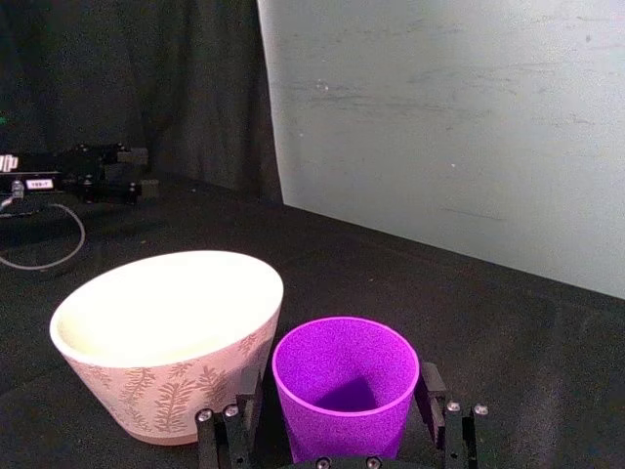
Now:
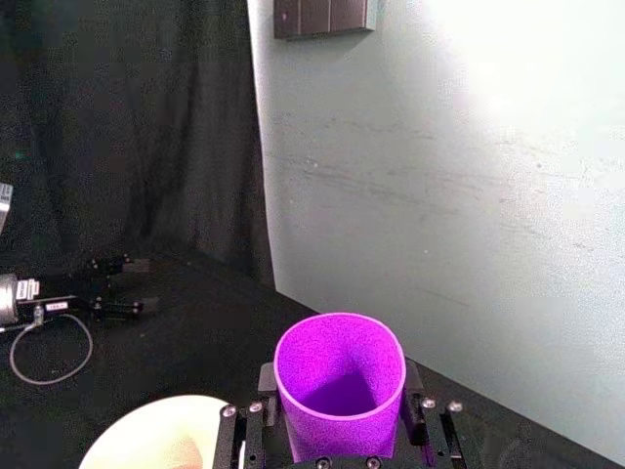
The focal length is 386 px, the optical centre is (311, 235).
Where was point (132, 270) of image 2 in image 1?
[128, 160]
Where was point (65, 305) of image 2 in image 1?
[50, 183]
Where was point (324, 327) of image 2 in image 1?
moved
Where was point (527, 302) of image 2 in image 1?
[573, 205]
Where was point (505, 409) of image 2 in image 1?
[572, 287]
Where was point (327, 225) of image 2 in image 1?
[341, 154]
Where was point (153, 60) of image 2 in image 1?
out of view
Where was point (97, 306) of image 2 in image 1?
[86, 182]
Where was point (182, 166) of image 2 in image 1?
[181, 97]
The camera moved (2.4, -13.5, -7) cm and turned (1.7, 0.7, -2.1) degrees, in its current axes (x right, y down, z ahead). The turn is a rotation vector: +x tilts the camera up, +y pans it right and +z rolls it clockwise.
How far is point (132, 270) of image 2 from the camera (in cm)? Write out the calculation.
Same point in image 1: (128, 160)
Lens distortion: small
Without the rotation = (128, 160) rotated by (-1.7, -0.7, 2.1) degrees = (126, 165)
Parallax in y = 165 - 270 = -105 px
Pixels from centre = 165 - 235 = -70 px
Depth = (focal length · move down - pixels from centre · move ahead) / parallax = (386 · (-13.5) - (-70) · (-7)) / (-105) = (-5211 - 490) / (-105) = -5701 / (-105) = 54.3 cm
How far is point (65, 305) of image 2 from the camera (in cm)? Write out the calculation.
Same point in image 1: (50, 183)
Lens distortion: small
Without the rotation = (50, 183) rotated by (-1.7, -0.7, 2.1) degrees = (46, 185)
Parallax in y = 185 - 305 = -120 px
Pixels from centre = 185 - 235 = -50 px
Depth = (focal length · move down - pixels from centre · move ahead) / parallax = (386 · (-13.5) - (-50) · (-7)) / (-120) = (-5211 - 350) / (-120) = -5561 / (-120) = 46.3 cm
